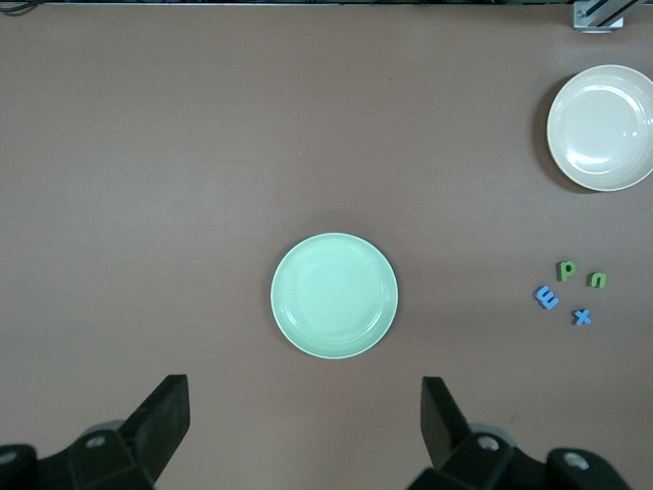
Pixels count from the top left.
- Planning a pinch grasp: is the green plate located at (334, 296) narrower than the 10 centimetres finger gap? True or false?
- false
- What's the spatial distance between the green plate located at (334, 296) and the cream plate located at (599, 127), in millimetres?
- 516 millimetres
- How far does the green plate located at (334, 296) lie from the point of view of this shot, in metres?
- 0.645 metres
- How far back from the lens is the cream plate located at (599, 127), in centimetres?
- 64.3 centimetres
